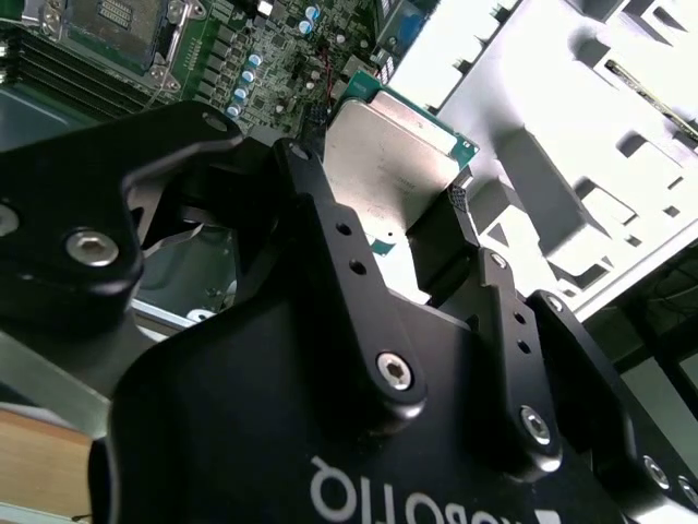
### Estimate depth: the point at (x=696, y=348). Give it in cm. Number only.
124.3

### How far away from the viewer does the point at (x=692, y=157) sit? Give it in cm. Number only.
34.8

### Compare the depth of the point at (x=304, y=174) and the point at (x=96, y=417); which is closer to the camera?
point at (x=96, y=417)

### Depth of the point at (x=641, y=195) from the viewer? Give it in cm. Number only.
36.5

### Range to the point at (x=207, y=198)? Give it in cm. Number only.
11.0

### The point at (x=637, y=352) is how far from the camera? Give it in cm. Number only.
169.6

